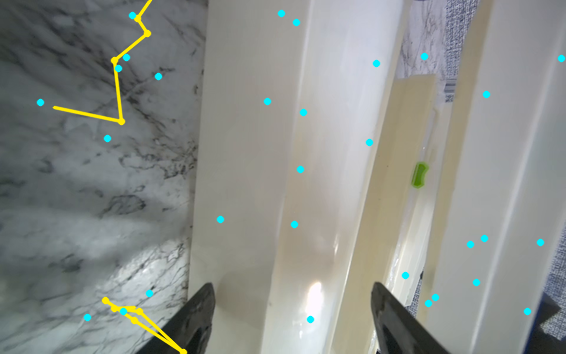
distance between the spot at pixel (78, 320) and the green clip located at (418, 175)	21.8 centimetres
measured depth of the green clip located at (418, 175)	16.1 centimetres
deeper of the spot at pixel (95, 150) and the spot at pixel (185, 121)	the spot at pixel (185, 121)
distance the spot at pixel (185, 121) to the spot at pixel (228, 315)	9.0 centimetres
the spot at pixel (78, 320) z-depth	8.3 centimetres
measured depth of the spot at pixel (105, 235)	8.4 centimetres
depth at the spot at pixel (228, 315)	9.6 centimetres
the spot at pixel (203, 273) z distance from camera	10.4 centimetres
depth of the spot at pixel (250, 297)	8.8 centimetres
